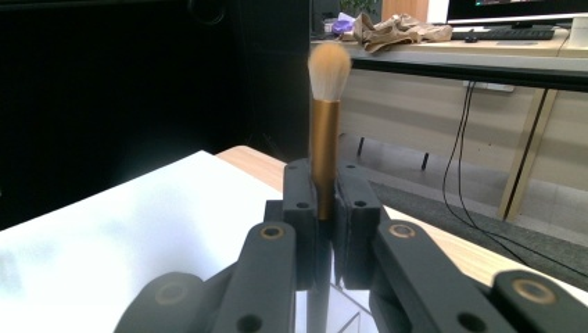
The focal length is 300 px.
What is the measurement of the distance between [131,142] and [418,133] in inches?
50.00

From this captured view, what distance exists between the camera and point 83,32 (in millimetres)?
985

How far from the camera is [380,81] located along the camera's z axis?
147.5cm

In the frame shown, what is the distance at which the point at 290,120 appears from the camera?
147.1 centimetres

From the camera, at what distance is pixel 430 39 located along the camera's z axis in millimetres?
1337

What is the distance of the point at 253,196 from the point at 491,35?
131.1cm

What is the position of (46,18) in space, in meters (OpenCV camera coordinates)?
(-0.745, -0.445, 0.905)

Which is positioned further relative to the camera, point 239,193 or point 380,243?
point 239,193

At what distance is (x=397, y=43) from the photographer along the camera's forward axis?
133.5cm

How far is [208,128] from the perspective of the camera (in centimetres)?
145.3

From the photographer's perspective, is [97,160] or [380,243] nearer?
[380,243]

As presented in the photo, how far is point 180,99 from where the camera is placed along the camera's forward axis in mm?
1313

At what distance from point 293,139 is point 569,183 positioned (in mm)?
1128

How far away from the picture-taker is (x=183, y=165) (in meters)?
0.619

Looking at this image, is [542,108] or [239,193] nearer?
[239,193]

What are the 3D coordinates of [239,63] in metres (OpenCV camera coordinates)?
(-0.271, -0.515, 1.505)

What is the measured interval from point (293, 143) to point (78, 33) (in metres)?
0.949

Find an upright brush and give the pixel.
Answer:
(322, 139)
